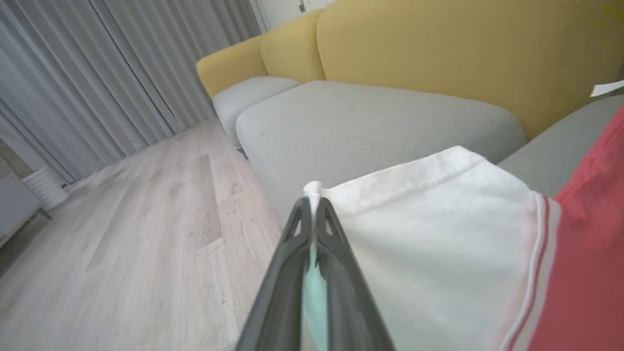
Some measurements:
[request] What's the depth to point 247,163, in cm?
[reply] 155.8 cm
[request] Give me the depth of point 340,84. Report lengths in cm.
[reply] 107.0 cm
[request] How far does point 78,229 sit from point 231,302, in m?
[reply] 1.587 m
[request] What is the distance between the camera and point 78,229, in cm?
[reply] 157.3 cm
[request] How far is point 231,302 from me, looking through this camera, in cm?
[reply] 74.7 cm
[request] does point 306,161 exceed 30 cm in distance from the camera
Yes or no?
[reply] yes
